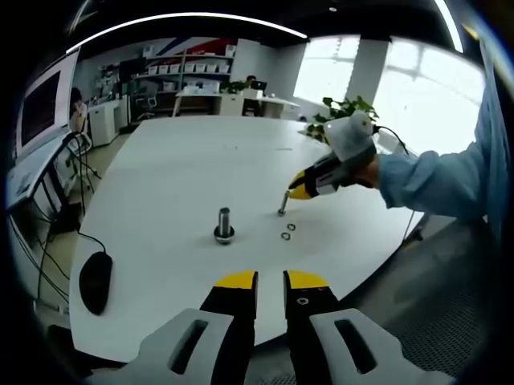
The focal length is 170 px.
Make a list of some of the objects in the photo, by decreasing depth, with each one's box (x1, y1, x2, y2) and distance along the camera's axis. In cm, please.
1. white storage bin: [195, 63, 206, 72]; 354.0 cm
2. white storage bin: [163, 82, 175, 91]; 350.0 cm
3. white desk: [172, 91, 300, 120]; 323.4 cm
4. computer monitor: [251, 80, 267, 91]; 316.7 cm
5. white storage bin: [159, 65, 169, 74]; 311.9 cm
6. green potted plant: [220, 81, 246, 94]; 284.4 cm
7. green potted plant: [306, 95, 379, 143]; 91.0 cm
8. white desk: [70, 116, 411, 362]; 34.2 cm

